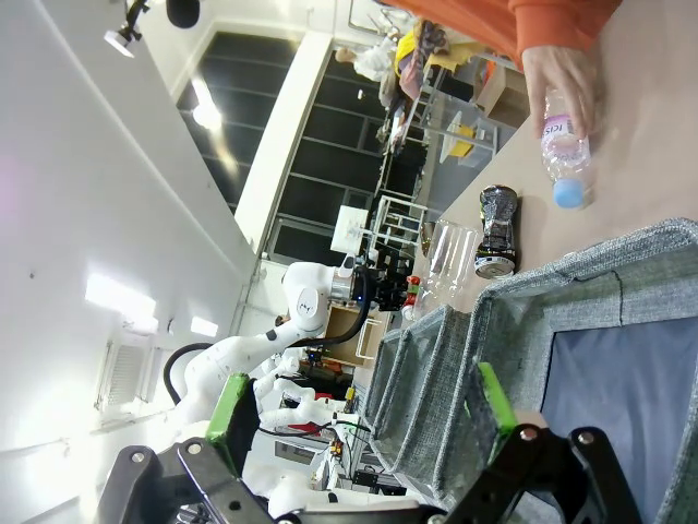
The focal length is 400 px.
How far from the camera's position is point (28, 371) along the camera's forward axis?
1.604 metres

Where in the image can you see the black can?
(501,228)

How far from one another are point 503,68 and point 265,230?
3.950m

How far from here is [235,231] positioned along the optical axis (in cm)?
475.6

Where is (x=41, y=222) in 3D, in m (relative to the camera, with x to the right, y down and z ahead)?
(-1.606, -0.251, 1.617)

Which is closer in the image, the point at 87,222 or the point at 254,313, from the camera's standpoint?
the point at 87,222

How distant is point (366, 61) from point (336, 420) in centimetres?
349.6

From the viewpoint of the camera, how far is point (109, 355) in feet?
8.050

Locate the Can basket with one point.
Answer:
(611, 274)

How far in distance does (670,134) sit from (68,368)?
2748 millimetres

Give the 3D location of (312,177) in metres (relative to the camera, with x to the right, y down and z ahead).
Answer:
(-0.509, -1.269, 5.305)

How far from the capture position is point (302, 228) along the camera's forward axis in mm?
5288

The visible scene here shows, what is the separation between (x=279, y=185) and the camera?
520.7 cm

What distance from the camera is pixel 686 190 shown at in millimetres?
210

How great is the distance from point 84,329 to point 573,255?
105.44 inches

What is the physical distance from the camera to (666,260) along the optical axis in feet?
0.669

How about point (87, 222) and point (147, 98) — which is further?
point (147, 98)

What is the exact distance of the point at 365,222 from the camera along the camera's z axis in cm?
515.9

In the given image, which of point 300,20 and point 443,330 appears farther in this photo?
point 300,20
